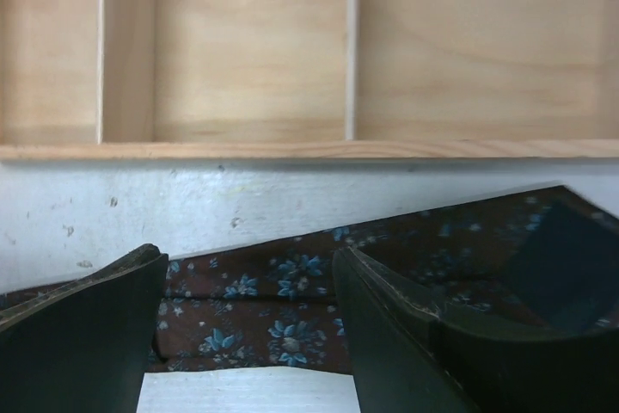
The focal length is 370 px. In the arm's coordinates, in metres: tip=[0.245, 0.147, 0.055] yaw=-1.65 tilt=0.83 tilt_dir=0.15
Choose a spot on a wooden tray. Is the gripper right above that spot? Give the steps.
Wooden tray: at (84, 79)
Spot straight below the gripper: (274, 232)
Gap right in the image: about -0.114 m
Gap up in the image: about 0.089 m
Image right, in the arm's axes = (cos(yaw), sin(yaw)) = (cos(-1.65), sin(-1.65)) = (-0.079, -0.997)
Image up, in the arm's axes = (-sin(yaw), cos(yaw)) = (0.997, -0.079)
Move = gap right * image right + gap up * image up = -0.114 * (-0.079, -0.997) + 0.089 * (0.997, -0.079) = (0.098, 0.107) m
New position = tip + move = (0.245, 0.147) + (0.098, 0.107) = (0.343, 0.254) m
Distance to move = sqrt(0.098^2 + 0.107^2) = 0.145 m
Lined up (within 0.02 m)? 0.145 >= 0.02, so no
